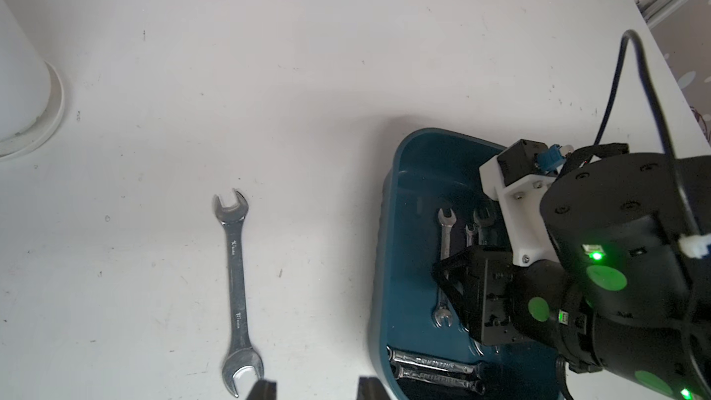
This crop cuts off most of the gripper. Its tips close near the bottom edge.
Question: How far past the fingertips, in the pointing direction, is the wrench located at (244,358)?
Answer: 14 centimeters or so.

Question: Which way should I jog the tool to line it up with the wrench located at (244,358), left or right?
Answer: The answer is left.

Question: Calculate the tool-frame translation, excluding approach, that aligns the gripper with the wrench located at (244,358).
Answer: Shift 7 centimeters to the left and 16 centimeters down.

